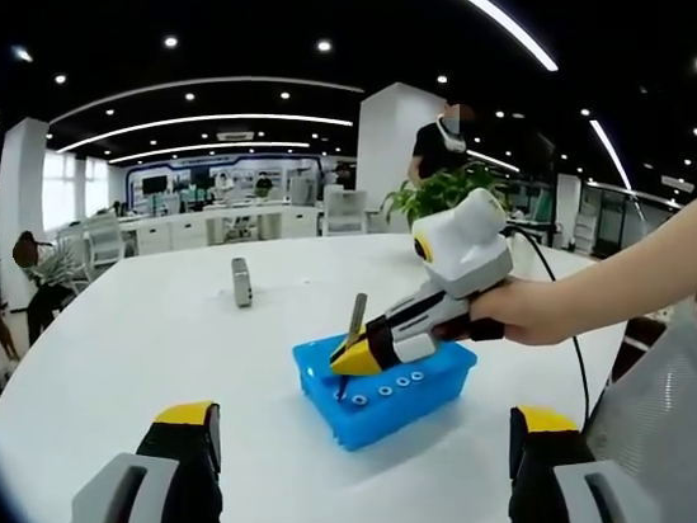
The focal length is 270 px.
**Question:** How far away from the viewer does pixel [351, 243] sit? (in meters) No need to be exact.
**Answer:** ~1.09 m

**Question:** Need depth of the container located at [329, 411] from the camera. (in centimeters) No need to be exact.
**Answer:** ~20 cm

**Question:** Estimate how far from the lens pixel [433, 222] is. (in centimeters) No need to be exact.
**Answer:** ~20 cm

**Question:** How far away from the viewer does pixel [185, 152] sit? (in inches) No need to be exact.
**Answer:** ~177 in

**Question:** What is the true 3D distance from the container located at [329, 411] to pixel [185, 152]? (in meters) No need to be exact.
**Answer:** ~5.96 m

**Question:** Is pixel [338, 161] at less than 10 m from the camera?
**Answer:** Yes

